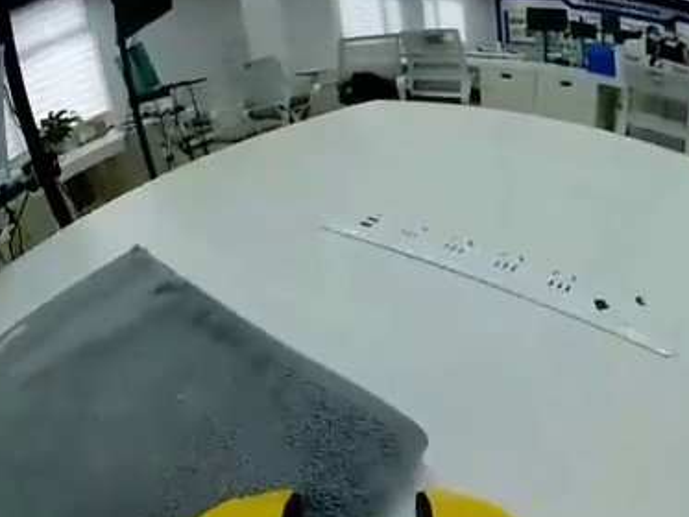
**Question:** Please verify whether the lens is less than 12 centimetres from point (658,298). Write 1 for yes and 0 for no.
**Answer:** 0

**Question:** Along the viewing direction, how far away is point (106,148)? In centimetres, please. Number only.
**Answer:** 173

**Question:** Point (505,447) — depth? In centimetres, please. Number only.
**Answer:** 15

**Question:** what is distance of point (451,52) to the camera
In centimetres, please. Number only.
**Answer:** 242

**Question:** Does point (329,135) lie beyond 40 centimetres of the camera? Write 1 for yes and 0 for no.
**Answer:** 1

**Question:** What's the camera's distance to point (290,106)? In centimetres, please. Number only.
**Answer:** 342

